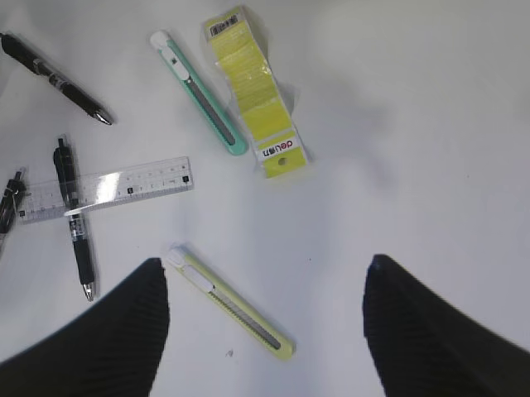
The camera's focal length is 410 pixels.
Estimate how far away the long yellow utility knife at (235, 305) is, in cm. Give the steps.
Actual span ≈ 12.9 cm
Opposite edges: (170, 251), (292, 354)
Span in the image = √((292 − 170)² + (354 − 251)²) = 160 px
Depth = focal length × actual span ÷ span in the image = 410 × 12.9 ÷ 160 = 33.1 cm
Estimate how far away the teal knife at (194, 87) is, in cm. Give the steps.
Actual span ≈ 12.9 cm
Opposite edges: (155, 32), (242, 153)
Span in the image = √((242 − 155)² + (153 − 32)²) = 149 px
Depth = focal length × actual span ÷ span in the image = 410 × 12.9 ÷ 149 = 35.5 cm
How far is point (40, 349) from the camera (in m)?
0.074
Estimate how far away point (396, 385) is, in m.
0.097
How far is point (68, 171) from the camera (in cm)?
36.5
